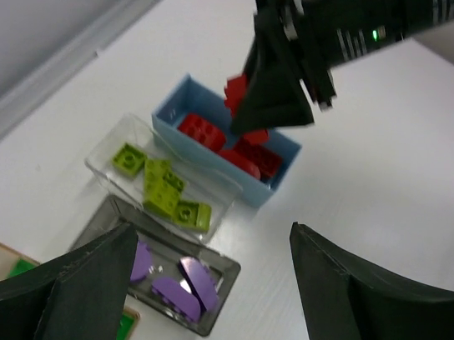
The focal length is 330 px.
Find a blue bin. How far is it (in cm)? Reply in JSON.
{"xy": [191, 96], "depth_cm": 42.7}
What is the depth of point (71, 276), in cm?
8.9
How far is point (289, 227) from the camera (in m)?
0.43
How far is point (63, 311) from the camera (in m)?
0.09
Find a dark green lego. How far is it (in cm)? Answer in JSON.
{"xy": [129, 160], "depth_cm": 40.9}
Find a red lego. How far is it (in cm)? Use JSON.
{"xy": [194, 127], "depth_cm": 41.3}
